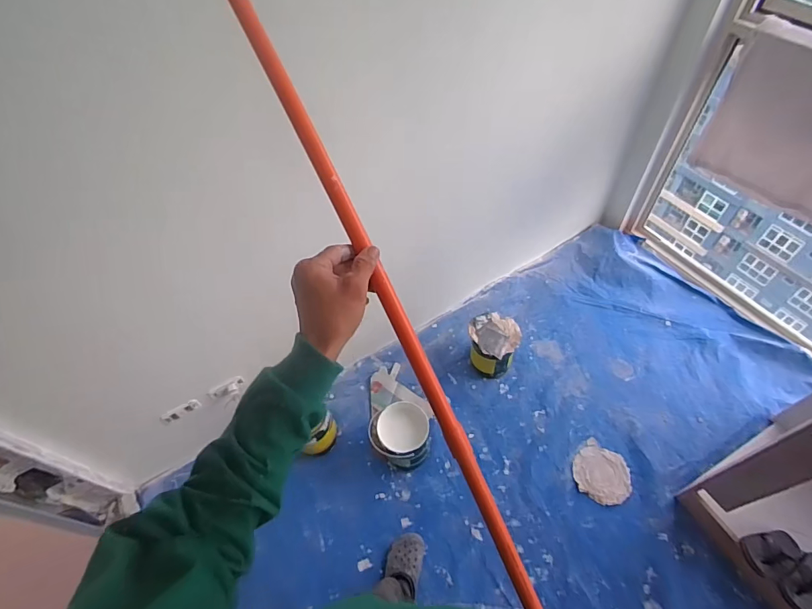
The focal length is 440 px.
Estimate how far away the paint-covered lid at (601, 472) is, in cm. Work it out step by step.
Endpoints: (573, 456), (631, 493)
True span ≈ 22.9 cm
Apparent span = √((631 − 573)² + (493 − 456)²) = 69 px
Depth = focal length × true span ÷ apparent span = 440 × 22.9 ÷ 69 = 146.0 cm
